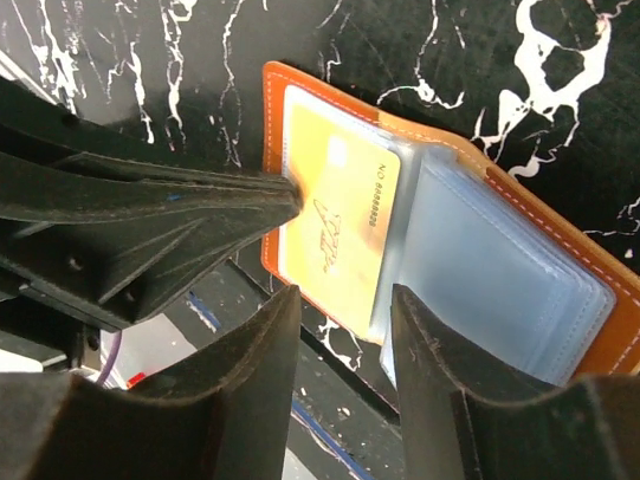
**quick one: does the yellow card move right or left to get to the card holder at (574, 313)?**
right

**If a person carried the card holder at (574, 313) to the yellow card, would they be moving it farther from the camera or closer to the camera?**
farther

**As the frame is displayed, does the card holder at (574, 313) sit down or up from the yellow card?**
down

